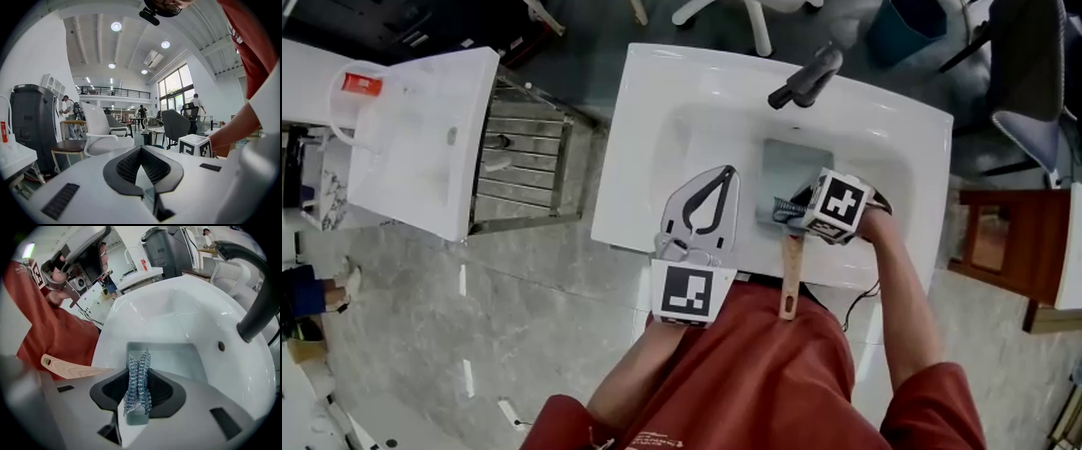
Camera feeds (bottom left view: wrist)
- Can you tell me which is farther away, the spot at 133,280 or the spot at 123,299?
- the spot at 133,280
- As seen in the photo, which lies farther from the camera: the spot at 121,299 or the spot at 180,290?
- the spot at 121,299
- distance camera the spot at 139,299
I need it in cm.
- 25.3 cm
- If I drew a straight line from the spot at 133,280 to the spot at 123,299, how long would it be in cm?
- 42.9 cm
